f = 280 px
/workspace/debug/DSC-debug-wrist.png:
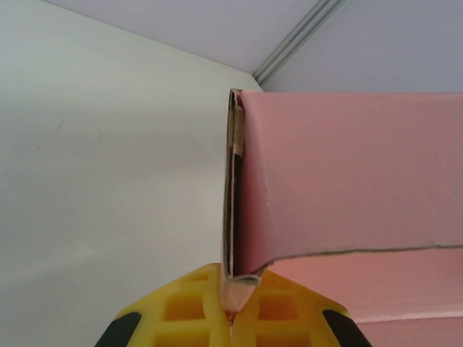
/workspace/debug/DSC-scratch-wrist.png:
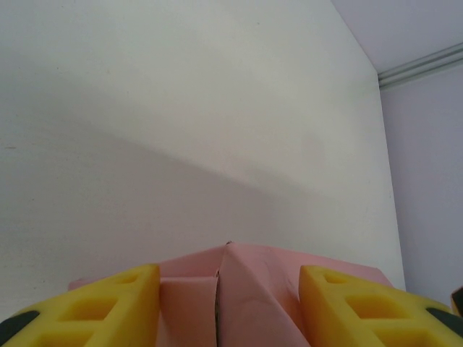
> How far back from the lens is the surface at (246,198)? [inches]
9.9
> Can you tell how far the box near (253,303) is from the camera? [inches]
3.2
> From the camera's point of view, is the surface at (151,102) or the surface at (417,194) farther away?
surface at (417,194)
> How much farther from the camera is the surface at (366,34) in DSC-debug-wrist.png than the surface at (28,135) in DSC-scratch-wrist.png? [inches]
19.0
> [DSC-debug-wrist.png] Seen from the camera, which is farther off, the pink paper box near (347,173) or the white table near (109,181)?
white table
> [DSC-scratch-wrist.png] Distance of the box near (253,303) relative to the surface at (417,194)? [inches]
27.5
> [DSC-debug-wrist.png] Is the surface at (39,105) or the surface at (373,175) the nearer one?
surface at (373,175)
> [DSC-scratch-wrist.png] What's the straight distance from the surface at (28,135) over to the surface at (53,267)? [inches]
2.6
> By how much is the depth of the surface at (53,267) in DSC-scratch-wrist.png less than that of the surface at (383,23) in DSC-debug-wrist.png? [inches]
18.2
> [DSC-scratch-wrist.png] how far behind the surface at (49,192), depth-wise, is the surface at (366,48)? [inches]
20.9
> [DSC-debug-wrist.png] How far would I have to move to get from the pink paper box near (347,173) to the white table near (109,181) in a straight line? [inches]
10.2
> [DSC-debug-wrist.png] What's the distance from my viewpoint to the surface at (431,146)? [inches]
2.8
